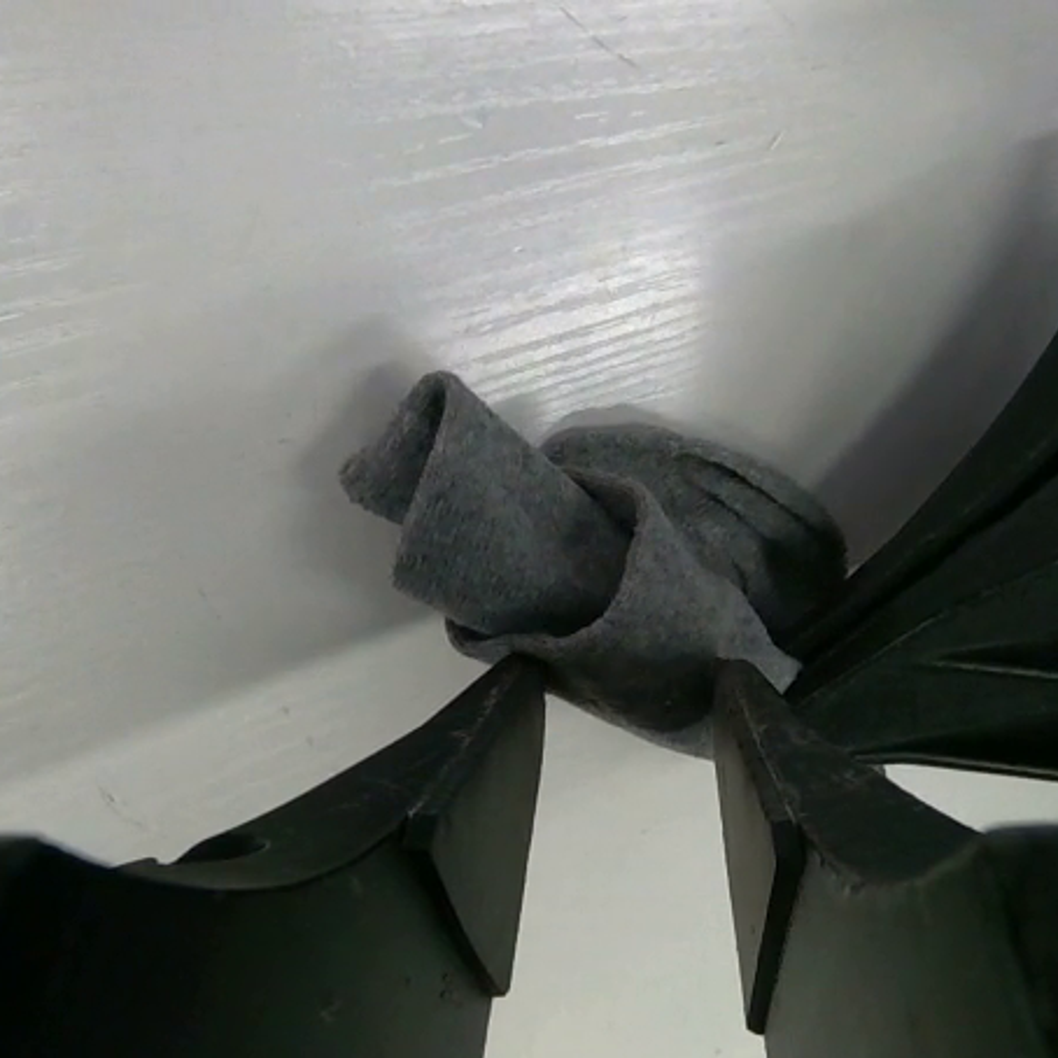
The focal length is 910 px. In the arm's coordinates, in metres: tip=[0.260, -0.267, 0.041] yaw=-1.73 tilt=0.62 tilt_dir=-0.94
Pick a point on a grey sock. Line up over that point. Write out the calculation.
Grey sock: pixel (632, 558)
Where the gripper would land: (625, 671)
Error right in the picture ≈ 0.002 m
Error up in the picture ≈ 0.021 m
Picture right, in the arm's axes = (cos(yaw), sin(yaw)) = (cos(-1.73), sin(-1.73)) = (-0.159, -0.987)
Picture up, in the arm's axes = (-sin(yaw), cos(yaw)) = (0.987, -0.159)
Move = error right × picture right + error up × picture up = 0.002 × (-0.159, -0.987) + 0.021 × (0.987, -0.159) = (0.020, -0.005) m
Goal = tip + move = (0.260, -0.267) + (0.020, -0.005) = (0.280, -0.272) m
Length of the move = √(0.020² + (-0.005)²) = 0.021 m
Already lined up (within 0.02 m)? 0.021 ≥ 0.02, so no
